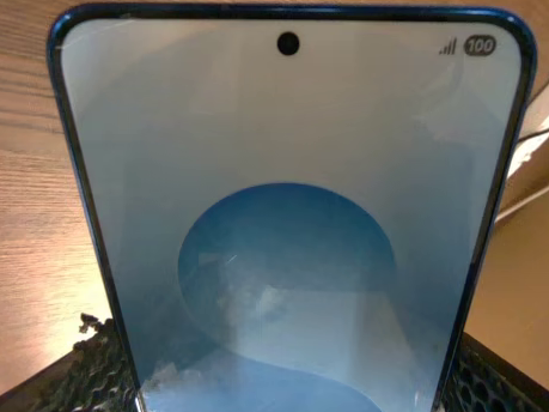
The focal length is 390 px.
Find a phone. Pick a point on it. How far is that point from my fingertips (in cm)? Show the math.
Where the fingertips would meet: at (291, 350), depth ≈ 9.5 cm
Phone: at (292, 132), depth ≈ 6.2 cm
Ahead = object depth - fingertip depth = 6.2 - 9.5 = -3.3 cm
Right of the fingertips ≈ 0.1 cm
Down from the fingertips ≈ -4.7 cm
Straight-line distance = sqrt(ahead^2 + right^2 + down^2) = sqrt((-3.3)^2 + 0.1^2 + (-4.7)^2) = 5.7 cm
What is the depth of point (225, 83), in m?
0.059
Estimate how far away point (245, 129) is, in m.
0.062
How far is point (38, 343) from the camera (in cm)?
25.6
